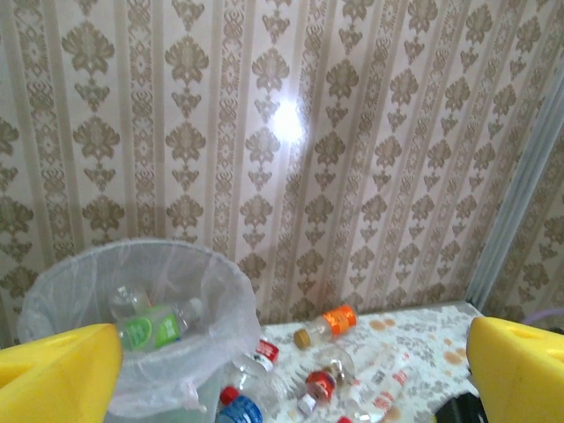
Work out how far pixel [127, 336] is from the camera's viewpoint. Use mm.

The camera is 478 millimetres from pixel [127, 336].

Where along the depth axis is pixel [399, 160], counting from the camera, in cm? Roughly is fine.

It's roughly 77 centimetres from the lens.

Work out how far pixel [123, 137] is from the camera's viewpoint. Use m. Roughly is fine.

It's 0.57 metres away.

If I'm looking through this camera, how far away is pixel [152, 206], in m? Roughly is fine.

I'd say 0.64 metres.

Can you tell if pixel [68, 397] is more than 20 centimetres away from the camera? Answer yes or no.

No

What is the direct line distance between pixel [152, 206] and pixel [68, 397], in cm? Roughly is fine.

Approximately 60 centimetres.

